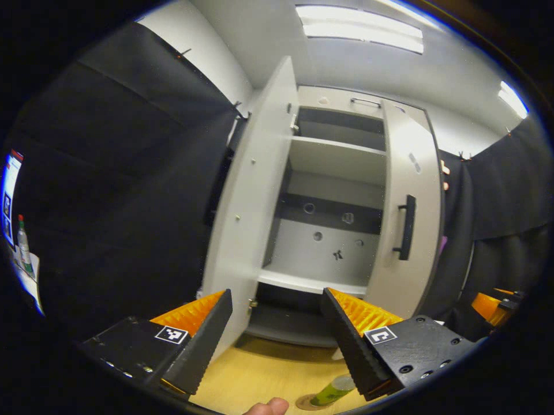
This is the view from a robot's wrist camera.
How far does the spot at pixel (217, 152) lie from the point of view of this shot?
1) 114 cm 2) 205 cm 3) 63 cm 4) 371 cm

1)

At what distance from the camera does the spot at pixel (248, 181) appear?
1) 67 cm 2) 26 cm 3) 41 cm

2)

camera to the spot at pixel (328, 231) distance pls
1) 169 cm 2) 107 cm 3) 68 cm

3)

